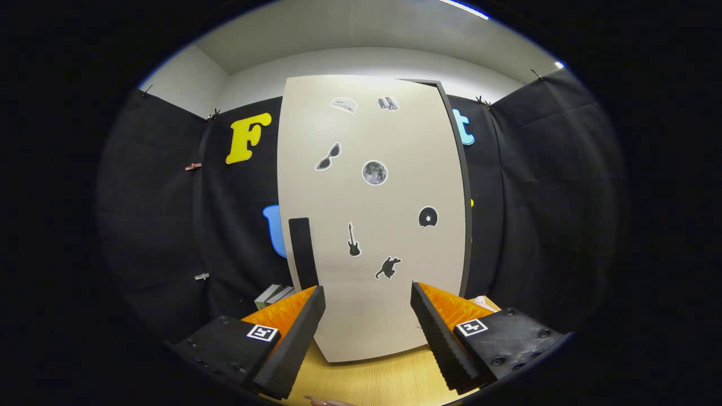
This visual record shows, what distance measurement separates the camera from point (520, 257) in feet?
2.763

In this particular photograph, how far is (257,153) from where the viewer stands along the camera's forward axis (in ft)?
2.584

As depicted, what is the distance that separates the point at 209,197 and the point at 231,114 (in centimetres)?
60.2

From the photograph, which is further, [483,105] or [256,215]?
[483,105]

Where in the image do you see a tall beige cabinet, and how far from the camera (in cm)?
(371, 225), 27.4 cm

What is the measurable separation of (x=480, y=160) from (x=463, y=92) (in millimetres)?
633

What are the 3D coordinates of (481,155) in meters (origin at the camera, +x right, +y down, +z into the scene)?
(0.732, -0.398, 0.954)

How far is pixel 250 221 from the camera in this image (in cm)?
78.5

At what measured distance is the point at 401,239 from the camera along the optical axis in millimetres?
285

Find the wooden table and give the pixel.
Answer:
[371,380]

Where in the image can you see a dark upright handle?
(303, 251)

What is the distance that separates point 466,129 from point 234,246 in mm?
1543

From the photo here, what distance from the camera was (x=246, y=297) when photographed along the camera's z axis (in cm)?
76.9

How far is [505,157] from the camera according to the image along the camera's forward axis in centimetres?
92.2

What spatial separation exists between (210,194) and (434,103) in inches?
42.31

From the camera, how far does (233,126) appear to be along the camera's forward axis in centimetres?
76.4

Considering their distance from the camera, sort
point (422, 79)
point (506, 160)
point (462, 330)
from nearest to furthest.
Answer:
1. point (462, 330)
2. point (422, 79)
3. point (506, 160)

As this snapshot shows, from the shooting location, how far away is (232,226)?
761mm

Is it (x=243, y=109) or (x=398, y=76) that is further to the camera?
(x=398, y=76)

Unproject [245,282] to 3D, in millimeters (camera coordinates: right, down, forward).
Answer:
(-653, 448, 779)
